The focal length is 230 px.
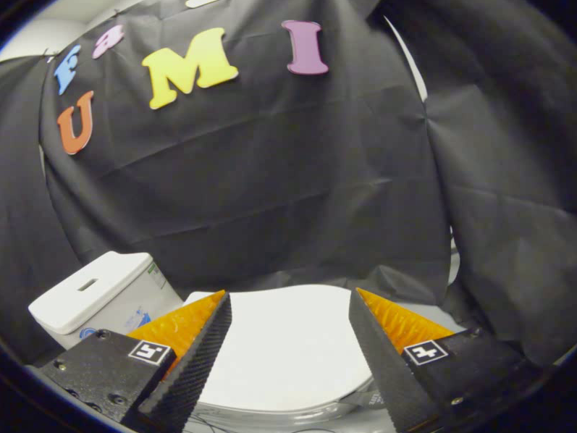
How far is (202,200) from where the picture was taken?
3.091ft

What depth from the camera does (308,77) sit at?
0.740m

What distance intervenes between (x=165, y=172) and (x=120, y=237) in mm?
532

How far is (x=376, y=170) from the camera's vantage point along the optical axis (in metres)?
0.875

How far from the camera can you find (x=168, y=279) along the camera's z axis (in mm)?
1123

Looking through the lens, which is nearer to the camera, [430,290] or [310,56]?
[310,56]

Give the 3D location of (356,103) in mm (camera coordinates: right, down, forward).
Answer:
(263, -497, 776)

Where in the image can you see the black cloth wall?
(259,185)

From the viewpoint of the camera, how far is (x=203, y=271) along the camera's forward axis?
1094mm

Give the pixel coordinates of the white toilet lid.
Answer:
[288,352]

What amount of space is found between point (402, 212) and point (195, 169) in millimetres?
871

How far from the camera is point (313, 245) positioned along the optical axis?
1.053 metres

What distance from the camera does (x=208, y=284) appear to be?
112.7cm

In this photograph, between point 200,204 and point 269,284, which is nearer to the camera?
point 200,204

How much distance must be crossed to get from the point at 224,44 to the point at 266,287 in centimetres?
130.3

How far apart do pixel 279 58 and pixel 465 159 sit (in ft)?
2.610

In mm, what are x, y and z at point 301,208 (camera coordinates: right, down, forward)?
(54, -36, 977)

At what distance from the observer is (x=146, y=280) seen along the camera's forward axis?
470 mm

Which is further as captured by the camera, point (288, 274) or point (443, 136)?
point (288, 274)

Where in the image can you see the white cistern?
[103,294]
